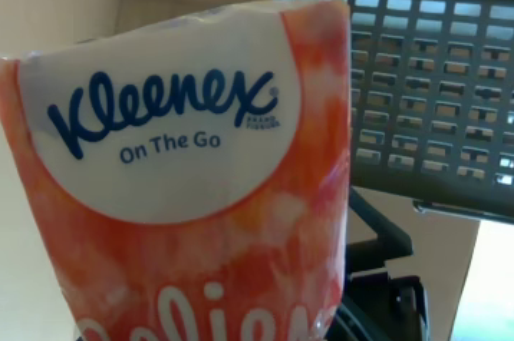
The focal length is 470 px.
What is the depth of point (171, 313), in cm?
6.6
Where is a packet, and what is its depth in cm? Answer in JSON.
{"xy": [177, 123], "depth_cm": 6.3}
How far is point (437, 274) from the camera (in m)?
0.92
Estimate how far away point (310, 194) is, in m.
0.07
